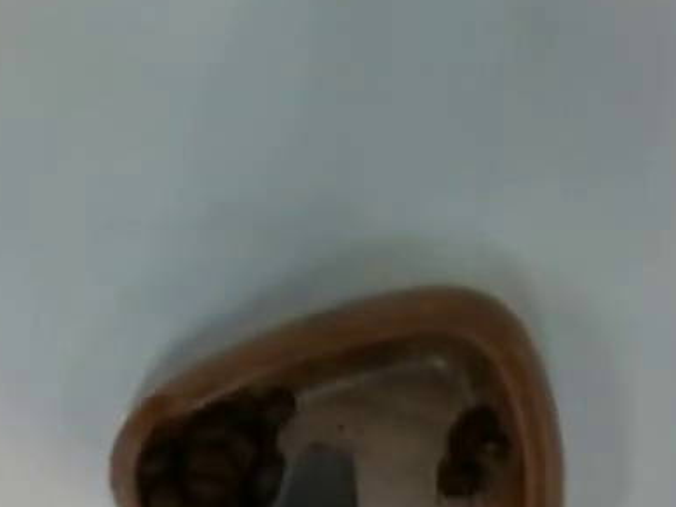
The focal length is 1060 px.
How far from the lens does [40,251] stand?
0.253 meters

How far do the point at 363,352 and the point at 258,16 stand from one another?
3.30 inches

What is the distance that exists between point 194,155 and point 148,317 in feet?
0.132

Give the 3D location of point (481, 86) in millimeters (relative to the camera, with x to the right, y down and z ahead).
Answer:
(33, -39, 247)

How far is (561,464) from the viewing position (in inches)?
9.41

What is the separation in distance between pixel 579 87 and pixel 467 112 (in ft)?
0.083

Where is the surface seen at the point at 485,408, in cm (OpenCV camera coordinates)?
(3.2, 3.4, 23.6)

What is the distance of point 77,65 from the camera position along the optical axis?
25.2 cm

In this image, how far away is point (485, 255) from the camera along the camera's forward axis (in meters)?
0.247

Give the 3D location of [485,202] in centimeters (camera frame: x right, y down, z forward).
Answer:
(3.4, -1.2, 24.7)

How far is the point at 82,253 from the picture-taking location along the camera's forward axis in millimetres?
252

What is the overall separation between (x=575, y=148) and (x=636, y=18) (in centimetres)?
3.2

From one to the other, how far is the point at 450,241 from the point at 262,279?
4.5cm

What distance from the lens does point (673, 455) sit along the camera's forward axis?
0.804 feet

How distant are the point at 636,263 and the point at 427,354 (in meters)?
0.053

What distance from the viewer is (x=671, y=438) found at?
24.5 centimetres

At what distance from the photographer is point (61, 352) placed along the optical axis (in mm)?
252

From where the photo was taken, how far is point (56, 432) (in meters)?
0.252
